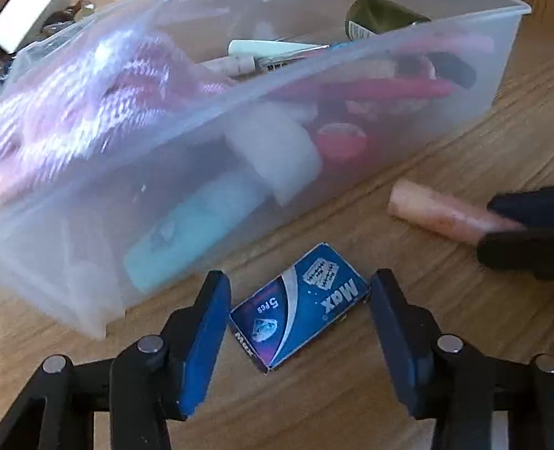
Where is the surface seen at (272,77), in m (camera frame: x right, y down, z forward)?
(-0.002, -0.040, 0.087)

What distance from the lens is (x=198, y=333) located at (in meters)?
0.088

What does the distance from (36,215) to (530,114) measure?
0.833 ft

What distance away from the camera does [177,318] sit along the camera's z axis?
0.093 m

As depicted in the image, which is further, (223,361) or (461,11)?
(461,11)

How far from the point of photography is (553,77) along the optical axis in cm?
18.7

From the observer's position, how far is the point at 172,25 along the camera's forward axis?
0.189 m

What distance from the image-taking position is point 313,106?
0.101 metres

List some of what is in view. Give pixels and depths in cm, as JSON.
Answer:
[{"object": "blue box", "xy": [299, 315], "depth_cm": 11.9}]

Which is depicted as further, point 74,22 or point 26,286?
point 74,22

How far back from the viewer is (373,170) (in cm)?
15.5

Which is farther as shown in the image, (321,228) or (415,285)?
(321,228)

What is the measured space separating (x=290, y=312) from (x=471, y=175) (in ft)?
0.364

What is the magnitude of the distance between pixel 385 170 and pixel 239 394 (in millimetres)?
119

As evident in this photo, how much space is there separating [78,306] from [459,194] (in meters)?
0.171

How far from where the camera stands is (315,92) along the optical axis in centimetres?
9.7

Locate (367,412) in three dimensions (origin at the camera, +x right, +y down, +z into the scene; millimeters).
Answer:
(30, 66, 103)

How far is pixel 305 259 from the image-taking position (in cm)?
12.9
